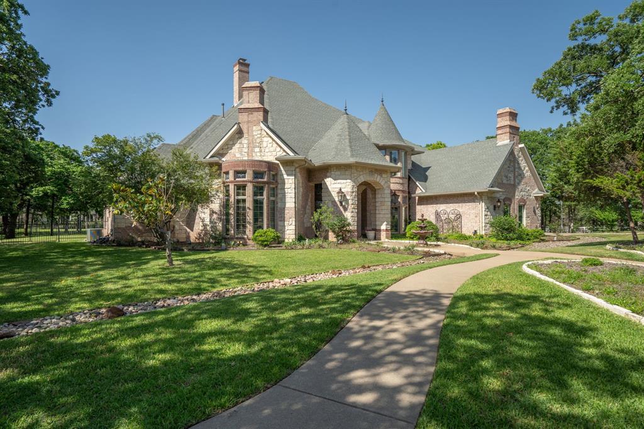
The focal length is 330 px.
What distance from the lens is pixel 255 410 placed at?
282 centimetres

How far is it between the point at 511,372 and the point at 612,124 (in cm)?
1555

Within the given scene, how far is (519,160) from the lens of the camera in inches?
1029

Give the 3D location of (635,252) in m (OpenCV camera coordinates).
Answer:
(13.37, 1.62, 13.96)

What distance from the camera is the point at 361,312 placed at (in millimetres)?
5590

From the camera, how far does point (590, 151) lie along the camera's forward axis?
1705cm

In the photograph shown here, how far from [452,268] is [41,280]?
11.8m

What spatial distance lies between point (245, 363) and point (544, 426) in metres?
2.81

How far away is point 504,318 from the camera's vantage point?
502cm

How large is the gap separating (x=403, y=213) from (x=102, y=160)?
65.3 feet

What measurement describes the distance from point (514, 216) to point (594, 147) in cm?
902

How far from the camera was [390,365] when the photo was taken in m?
3.64

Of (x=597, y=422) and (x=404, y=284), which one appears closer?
(x=597, y=422)

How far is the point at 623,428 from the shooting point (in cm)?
253

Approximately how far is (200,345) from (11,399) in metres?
1.76

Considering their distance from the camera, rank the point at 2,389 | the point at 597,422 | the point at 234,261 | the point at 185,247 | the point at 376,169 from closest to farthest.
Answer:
the point at 597,422
the point at 2,389
the point at 234,261
the point at 185,247
the point at 376,169

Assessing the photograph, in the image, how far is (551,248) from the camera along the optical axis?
17281mm

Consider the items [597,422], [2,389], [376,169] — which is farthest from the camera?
[376,169]

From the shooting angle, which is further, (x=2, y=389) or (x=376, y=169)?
(x=376, y=169)

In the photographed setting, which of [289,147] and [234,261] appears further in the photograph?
[289,147]

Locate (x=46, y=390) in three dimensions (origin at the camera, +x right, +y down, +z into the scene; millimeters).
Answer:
(-2657, 1704, 3160)

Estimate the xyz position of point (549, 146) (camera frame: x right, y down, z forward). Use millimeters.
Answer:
(28497, -8529, 40906)

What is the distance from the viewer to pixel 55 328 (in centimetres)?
523
